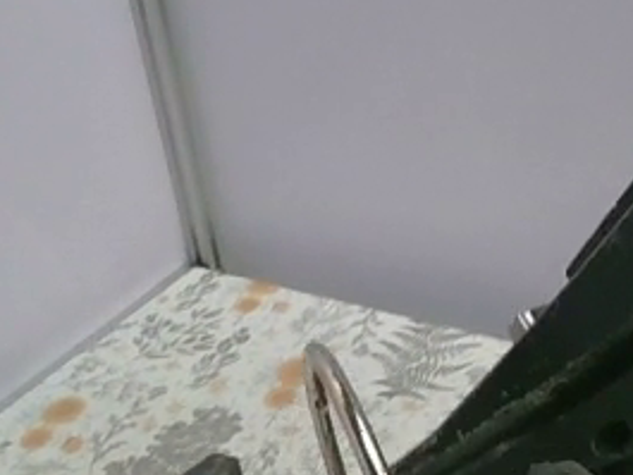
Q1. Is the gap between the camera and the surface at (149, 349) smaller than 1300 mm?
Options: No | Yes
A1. Yes

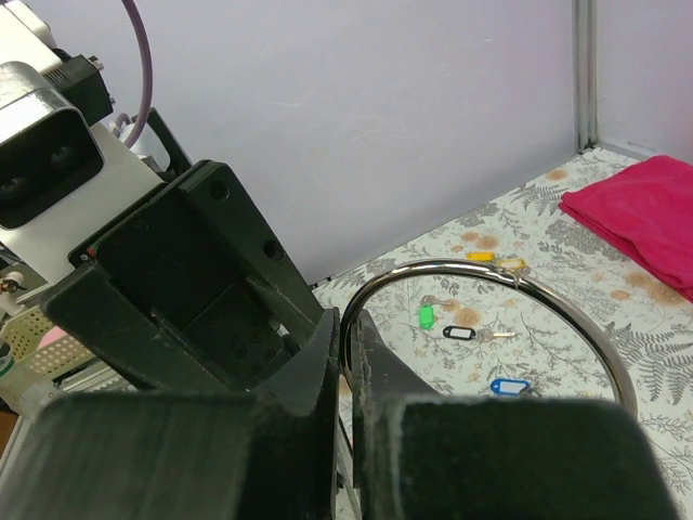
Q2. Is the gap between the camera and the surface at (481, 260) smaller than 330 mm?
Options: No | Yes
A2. No

